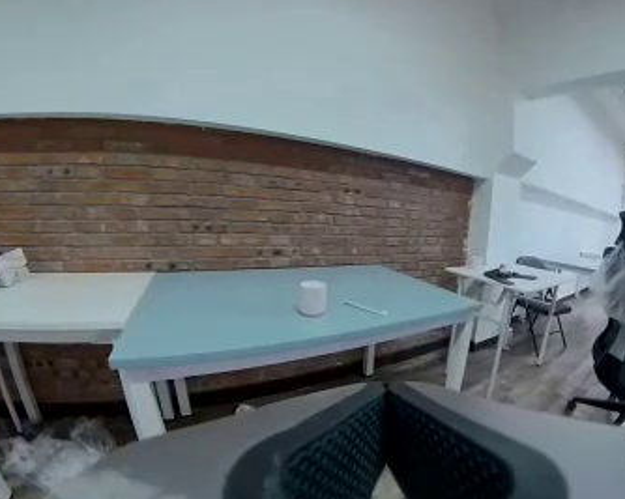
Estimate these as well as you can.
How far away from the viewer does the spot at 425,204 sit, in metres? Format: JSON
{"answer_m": 1.694}
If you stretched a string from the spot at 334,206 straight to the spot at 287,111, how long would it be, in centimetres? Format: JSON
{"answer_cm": 53.7}
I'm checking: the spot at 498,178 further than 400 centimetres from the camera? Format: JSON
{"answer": false}
